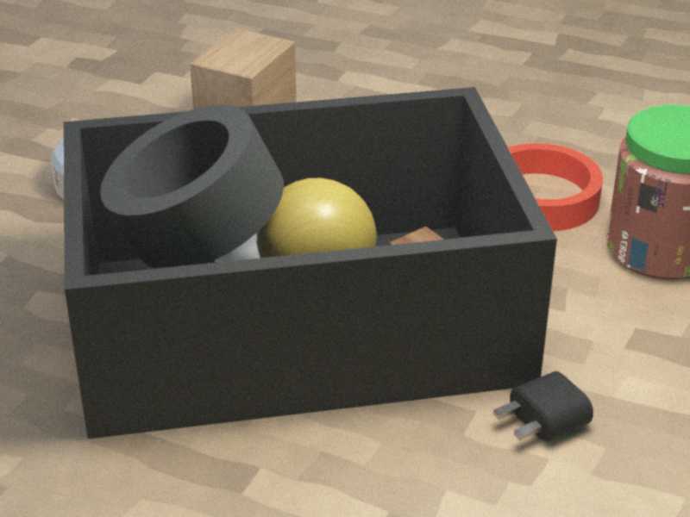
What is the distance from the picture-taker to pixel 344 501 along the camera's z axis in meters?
0.792

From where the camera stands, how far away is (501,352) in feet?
2.804

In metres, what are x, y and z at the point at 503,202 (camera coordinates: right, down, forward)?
(0.106, -0.038, 0.880)

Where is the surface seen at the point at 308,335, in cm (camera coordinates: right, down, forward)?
(-2.3, 4.8, 81.8)

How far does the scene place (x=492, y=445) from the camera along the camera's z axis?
2.727ft

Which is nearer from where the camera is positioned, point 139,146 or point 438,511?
point 438,511

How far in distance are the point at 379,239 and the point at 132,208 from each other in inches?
10.20

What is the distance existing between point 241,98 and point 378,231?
0.167 metres

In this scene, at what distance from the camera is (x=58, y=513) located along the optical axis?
2.569 feet

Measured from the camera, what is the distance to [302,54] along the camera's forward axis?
4.174 feet

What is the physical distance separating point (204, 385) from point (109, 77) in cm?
49.6

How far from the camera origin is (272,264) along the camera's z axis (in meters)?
0.785

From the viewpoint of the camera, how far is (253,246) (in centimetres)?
91.6

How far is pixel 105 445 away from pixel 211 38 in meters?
0.580

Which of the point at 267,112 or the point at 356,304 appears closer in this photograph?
the point at 356,304

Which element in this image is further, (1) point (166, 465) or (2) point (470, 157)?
(2) point (470, 157)

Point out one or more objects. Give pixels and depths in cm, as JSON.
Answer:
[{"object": "charger", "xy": [548, 407], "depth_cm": 82.6}]

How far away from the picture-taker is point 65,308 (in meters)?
0.946
